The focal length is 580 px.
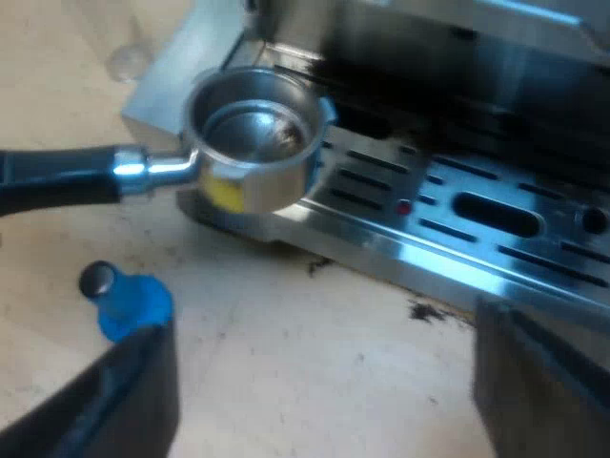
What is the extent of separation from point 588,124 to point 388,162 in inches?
5.14

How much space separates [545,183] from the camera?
0.376 meters

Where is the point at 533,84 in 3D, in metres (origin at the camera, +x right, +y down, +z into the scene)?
(0.138, -0.098, 0.369)

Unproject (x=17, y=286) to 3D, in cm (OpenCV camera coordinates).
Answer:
(-21.6, 3.4, 42.9)

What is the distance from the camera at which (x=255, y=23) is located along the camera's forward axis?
0.414 meters

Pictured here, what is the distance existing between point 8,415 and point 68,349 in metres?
0.055

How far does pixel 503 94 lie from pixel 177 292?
0.861 feet

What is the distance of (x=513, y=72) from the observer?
368 millimetres

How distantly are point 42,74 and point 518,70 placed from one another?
398 mm

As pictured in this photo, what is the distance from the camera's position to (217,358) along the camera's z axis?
1.302ft

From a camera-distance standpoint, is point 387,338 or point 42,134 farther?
point 42,134

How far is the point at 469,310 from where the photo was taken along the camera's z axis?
1.222 ft

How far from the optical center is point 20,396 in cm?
39.3

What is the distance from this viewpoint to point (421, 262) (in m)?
0.360

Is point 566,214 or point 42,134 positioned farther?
point 42,134

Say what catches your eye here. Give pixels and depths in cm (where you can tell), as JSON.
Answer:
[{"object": "slotted tray", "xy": [457, 224], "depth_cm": 36.7}, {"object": "blue tamper", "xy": [133, 301], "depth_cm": 38.1}, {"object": "pale table", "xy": [286, 363], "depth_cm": 39.3}, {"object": "glass", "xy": [124, 52]}]

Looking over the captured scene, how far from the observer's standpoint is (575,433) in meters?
0.078
